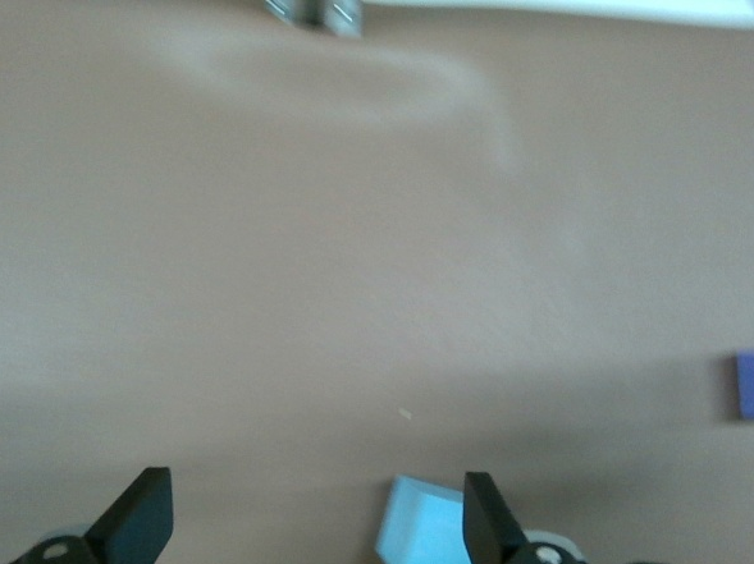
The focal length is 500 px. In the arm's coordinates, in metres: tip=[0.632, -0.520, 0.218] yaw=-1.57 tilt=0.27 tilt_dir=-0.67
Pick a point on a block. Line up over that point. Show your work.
Block: pixel (430, 536)
Going straight down, the gripper lands at: (288, 430)
Error right in the image ≈ 0.092 m
Error up in the image ≈ -0.068 m
Image right, in the arm's axes = (cos(yaw), sin(yaw)) = (cos(-1.57), sin(-1.57)) = (0.001, -1.000)
Image up, in the arm's axes = (-sin(yaw), cos(yaw)) = (1.000, 0.001)
Move = error right · image right + error up · image up = 0.092 · (0.001, -1.000) + (-0.068) · (1.000, 0.001) = (-0.068, -0.092) m
Goal = tip + move = (0.632, -0.520) + (-0.068, -0.092) = (0.564, -0.612) m
Length of the move = √((-0.068)² + (-0.092)²) = 0.114 m
Lined up before the move (within 0.02 m)? 0.114 ≥ 0.02, so no
